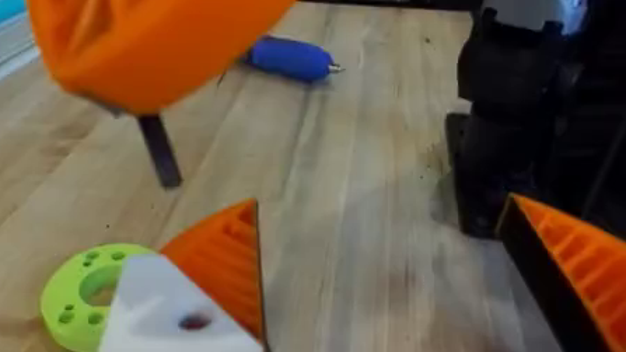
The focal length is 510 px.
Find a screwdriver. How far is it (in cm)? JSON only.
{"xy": [293, 59], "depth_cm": 63.8}
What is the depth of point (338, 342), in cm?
33.7
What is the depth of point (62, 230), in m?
0.43
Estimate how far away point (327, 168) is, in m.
0.50
